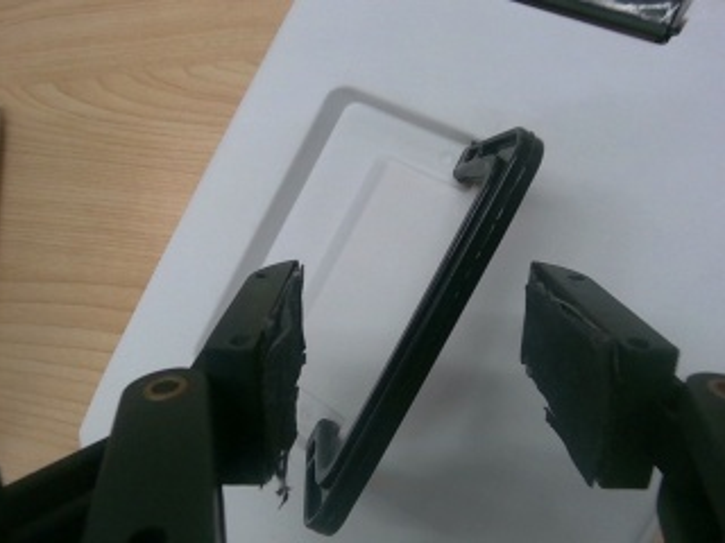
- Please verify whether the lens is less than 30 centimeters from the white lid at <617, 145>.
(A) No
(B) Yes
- (B)
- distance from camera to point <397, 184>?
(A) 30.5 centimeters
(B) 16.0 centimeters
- (B)
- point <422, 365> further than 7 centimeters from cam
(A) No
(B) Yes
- (B)
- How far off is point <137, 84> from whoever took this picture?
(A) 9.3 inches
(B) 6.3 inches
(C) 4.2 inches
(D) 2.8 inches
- (A)
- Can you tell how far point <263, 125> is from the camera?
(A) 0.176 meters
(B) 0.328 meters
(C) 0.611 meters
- (A)
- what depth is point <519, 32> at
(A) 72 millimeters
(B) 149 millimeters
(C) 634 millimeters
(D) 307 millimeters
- (B)
